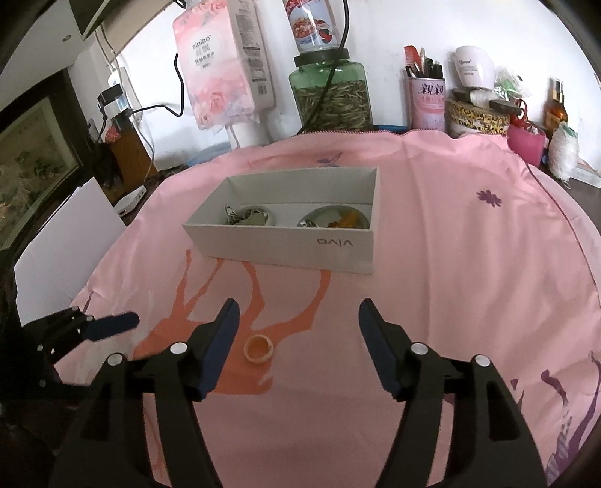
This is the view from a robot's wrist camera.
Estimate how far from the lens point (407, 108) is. Looks like 32.4 cm.
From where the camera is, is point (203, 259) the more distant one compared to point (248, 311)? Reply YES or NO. YES
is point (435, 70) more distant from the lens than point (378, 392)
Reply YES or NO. YES
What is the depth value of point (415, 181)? 24.8 cm or so.
